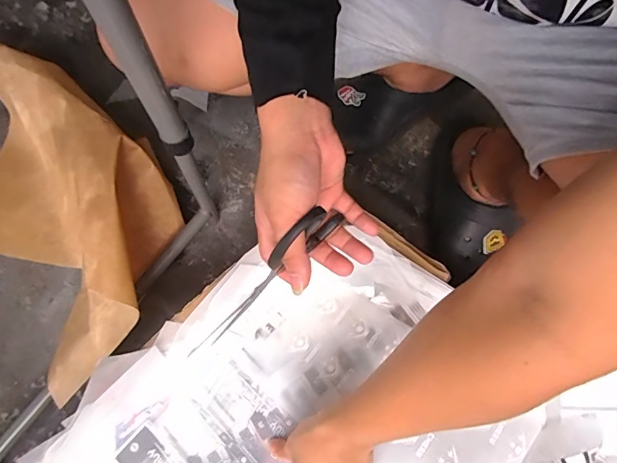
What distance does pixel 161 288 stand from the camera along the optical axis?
1.961 ft

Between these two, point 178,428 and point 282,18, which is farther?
point 178,428

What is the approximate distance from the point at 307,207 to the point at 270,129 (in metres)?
0.063

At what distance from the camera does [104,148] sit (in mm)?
482

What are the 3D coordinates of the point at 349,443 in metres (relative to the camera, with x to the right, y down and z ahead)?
(0.034, 0.178, 0.363)

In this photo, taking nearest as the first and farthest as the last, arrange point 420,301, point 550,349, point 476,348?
point 550,349
point 476,348
point 420,301

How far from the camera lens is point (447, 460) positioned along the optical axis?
0.426 metres

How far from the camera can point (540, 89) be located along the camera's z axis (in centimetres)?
34.7

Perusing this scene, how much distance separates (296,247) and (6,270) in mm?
535

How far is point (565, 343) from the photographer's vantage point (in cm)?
23.1

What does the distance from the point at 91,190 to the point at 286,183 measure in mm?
283

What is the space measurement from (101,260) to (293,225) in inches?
10.04

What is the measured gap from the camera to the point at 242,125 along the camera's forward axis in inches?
27.59

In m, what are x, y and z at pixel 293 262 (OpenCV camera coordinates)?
(-0.012, 0.023, 0.322)

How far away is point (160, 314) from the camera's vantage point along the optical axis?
58.4cm

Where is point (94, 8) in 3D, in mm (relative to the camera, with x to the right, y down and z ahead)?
(-130, -136, 253)

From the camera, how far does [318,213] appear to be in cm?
31.8

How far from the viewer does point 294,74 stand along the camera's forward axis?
30.3 centimetres

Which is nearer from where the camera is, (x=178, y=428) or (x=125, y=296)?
(x=125, y=296)

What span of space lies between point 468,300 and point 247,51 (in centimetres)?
24.1

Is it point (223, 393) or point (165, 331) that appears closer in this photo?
point (165, 331)

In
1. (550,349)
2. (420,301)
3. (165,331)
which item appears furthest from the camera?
(420,301)

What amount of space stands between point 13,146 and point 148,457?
0.523m
